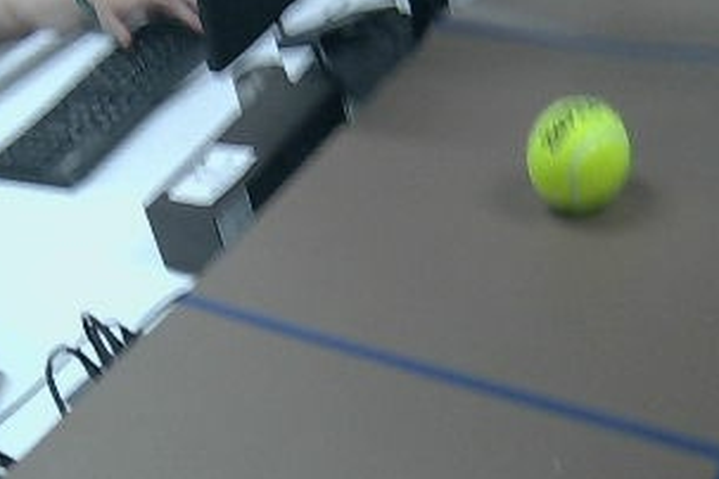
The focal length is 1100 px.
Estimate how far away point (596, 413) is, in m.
0.595
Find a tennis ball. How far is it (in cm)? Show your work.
Position in the image: (580, 143)
Endpoints: (578, 96), (578, 214)
Apparent size = 214 - 96 = 118 px
Real size ≈ 7.7 cm
Distance = focal length × real size / apparent size = 1100 × 7.7 / 118 = 71.8 cm
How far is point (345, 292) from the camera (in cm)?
71.8
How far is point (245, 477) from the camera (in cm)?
62.7
